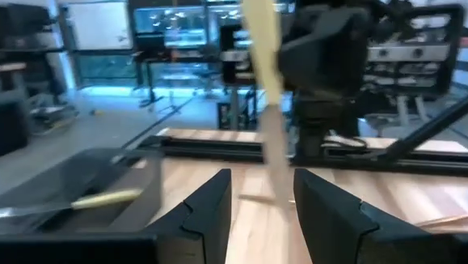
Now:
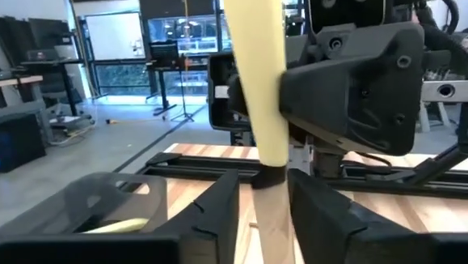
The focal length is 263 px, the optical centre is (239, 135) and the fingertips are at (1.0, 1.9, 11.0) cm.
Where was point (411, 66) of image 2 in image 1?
[359, 38]
